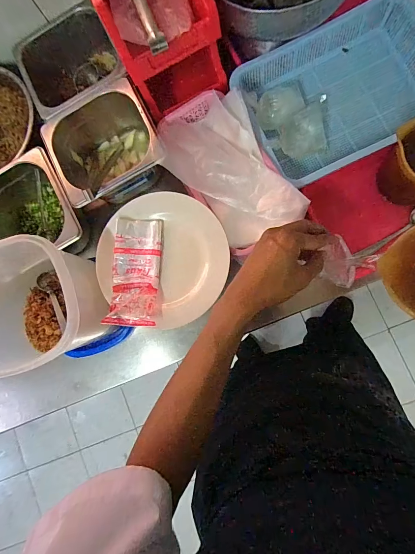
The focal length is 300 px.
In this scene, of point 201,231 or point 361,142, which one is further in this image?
point 361,142

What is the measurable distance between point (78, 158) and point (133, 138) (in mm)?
105

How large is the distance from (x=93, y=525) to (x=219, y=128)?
541mm

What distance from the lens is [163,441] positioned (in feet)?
1.035

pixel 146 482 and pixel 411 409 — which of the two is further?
pixel 411 409

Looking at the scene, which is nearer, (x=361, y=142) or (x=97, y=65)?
(x=361, y=142)

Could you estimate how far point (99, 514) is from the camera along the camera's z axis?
25.8cm

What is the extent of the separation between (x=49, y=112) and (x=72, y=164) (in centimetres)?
8.4

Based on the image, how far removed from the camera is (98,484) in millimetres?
285

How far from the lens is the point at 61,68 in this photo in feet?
1.790

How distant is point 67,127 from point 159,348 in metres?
0.412

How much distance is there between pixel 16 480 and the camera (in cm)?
150.6

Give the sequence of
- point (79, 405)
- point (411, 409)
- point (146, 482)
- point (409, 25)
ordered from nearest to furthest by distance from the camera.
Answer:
1. point (146, 482)
2. point (409, 25)
3. point (411, 409)
4. point (79, 405)

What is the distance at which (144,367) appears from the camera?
0.535 metres

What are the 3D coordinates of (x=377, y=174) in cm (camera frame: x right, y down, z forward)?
(27.7, -16.7, 48.8)

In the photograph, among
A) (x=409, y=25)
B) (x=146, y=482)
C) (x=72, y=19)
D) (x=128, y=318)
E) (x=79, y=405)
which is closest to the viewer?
(x=146, y=482)

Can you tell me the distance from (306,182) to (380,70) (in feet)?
0.788

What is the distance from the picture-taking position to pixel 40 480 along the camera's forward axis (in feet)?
4.708

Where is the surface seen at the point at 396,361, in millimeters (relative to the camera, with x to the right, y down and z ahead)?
(789, 353, 1256)

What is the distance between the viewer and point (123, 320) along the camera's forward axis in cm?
41.9

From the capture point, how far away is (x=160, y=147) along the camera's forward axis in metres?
0.457

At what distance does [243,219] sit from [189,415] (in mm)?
275

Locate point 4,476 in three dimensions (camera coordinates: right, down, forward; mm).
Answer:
(-1030, 1010, 1524)
